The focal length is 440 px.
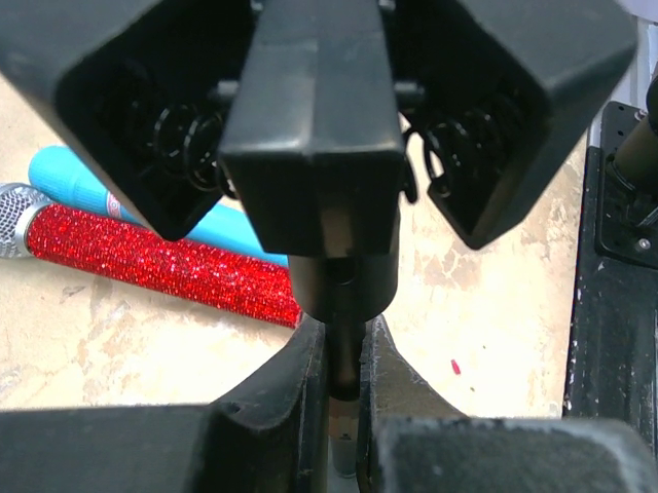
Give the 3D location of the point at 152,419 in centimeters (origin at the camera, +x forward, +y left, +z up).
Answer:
(3.4, 1.3, -1.3)

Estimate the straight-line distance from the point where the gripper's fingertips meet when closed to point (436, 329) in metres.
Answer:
0.186

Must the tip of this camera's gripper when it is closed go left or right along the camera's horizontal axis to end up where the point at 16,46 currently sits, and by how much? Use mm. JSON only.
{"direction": "left", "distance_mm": 45}

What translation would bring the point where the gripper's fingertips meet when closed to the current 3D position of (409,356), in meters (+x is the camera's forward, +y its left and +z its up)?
(0.157, -0.050, -0.052)

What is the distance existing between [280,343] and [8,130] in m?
0.297

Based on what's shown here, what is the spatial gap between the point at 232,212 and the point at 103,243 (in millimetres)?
85

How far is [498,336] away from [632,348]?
10.3cm

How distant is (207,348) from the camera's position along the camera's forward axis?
0.995 feet

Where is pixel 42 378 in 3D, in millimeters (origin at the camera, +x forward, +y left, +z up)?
(290, 177, -82)

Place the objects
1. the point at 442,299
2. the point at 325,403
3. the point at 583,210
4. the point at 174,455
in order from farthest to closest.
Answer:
the point at 583,210 → the point at 442,299 → the point at 325,403 → the point at 174,455

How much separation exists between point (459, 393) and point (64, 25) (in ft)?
0.961

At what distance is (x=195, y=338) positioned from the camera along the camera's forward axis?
30.6 centimetres

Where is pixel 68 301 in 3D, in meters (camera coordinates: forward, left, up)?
(0.317, 0.176, -0.038)

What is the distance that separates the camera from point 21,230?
29.9 cm

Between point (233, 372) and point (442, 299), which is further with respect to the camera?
point (442, 299)

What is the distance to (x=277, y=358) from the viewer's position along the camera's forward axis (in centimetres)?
10.2

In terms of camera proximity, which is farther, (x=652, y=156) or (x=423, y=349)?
(x=652, y=156)

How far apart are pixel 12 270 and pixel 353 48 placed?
356 millimetres

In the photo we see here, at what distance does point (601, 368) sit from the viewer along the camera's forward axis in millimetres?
300

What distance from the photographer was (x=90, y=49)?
5.6cm

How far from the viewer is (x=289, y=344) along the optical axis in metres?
0.112

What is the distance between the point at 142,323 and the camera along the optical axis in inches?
12.25

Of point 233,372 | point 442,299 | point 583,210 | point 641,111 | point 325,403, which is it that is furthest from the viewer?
point 641,111

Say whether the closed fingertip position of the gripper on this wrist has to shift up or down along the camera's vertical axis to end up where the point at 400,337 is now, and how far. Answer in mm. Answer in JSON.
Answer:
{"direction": "down", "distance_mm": 39}

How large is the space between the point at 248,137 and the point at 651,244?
0.413m

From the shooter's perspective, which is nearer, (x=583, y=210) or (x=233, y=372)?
(x=233, y=372)

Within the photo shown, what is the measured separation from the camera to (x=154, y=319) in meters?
0.313
